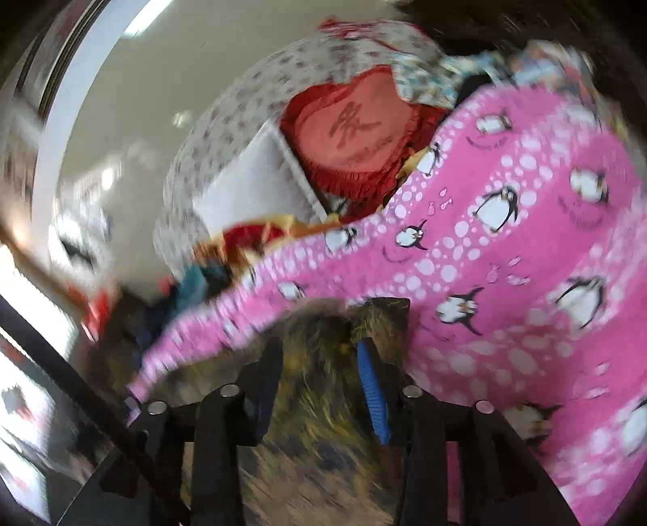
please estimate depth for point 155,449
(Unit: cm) I'd say 4.7 centimetres.
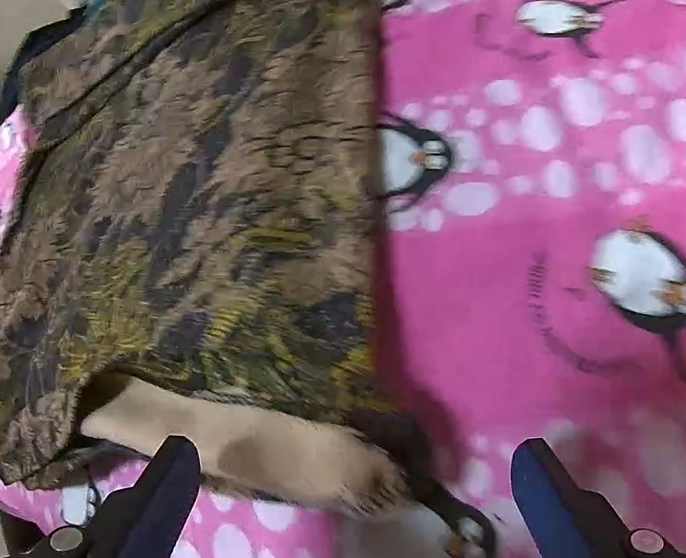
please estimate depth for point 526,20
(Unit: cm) I'd say 19.4 centimetres.
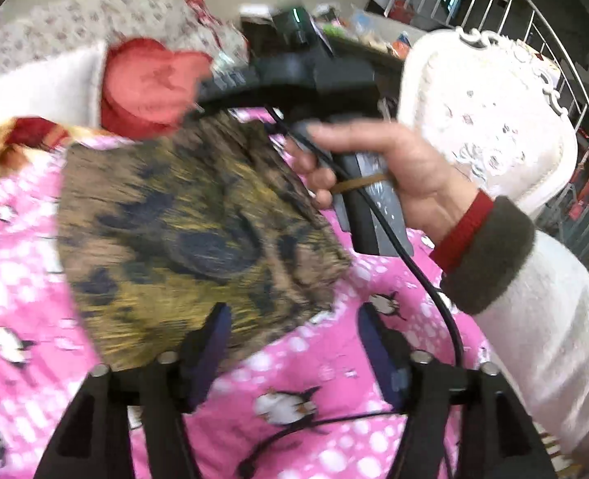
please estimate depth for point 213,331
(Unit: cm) I'd say 9.2 centimetres.
